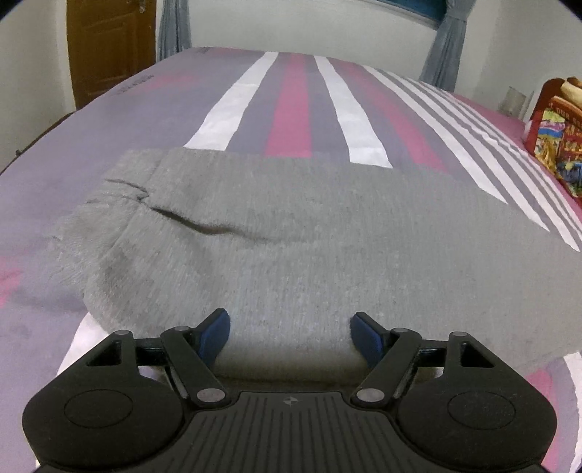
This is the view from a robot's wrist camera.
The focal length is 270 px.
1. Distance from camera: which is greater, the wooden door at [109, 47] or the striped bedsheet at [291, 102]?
wooden door
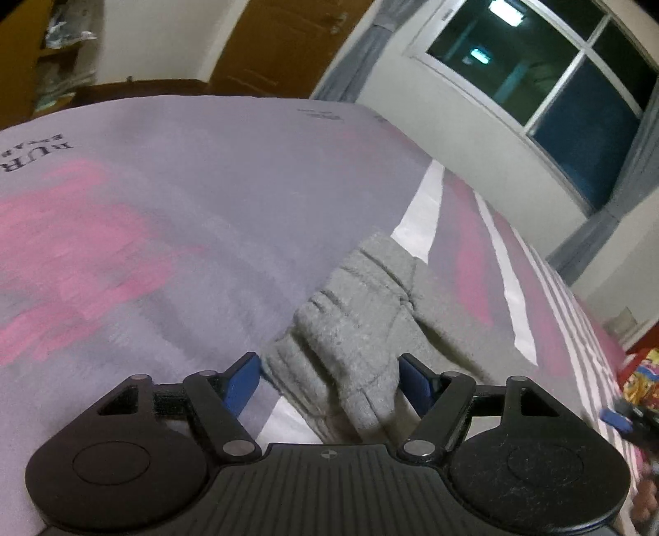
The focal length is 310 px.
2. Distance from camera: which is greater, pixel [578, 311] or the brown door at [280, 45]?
brown door at [280, 45]
